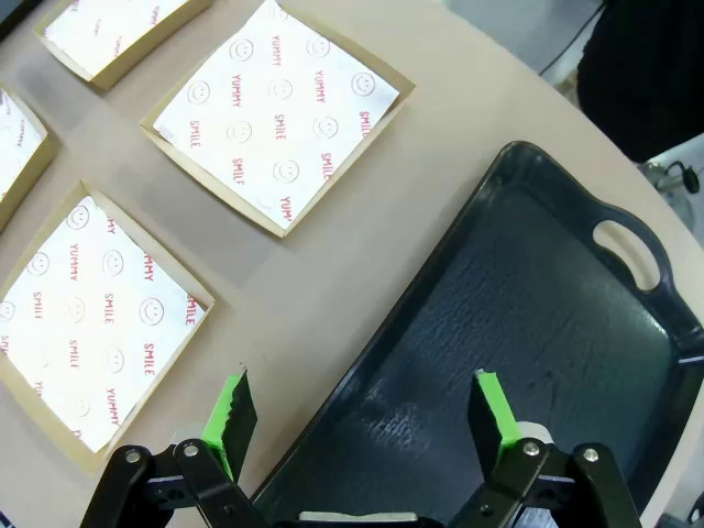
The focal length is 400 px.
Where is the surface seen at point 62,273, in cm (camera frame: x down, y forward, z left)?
(0.0, 21.5, 19.6)

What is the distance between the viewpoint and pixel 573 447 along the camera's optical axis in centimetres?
25.2

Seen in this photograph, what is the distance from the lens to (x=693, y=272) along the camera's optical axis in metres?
0.294

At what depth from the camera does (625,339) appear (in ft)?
0.898

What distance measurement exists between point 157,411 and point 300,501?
0.107 meters

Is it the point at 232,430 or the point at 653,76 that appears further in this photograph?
the point at 653,76

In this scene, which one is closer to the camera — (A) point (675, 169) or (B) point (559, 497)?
(B) point (559, 497)

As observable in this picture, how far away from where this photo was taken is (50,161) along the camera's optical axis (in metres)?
0.234

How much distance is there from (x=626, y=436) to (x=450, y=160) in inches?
10.59

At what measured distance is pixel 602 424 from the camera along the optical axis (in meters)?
0.259

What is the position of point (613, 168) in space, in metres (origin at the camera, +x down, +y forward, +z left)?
(-0.092, 0.294, -0.226)

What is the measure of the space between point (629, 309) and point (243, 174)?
31.9 cm

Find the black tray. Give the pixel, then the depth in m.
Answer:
[540, 296], 0.267 m

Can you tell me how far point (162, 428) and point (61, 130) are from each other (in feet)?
0.791

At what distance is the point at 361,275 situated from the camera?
0.252 m

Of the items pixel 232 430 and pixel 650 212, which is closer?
pixel 232 430

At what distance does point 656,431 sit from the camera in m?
0.263

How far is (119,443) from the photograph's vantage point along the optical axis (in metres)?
0.213
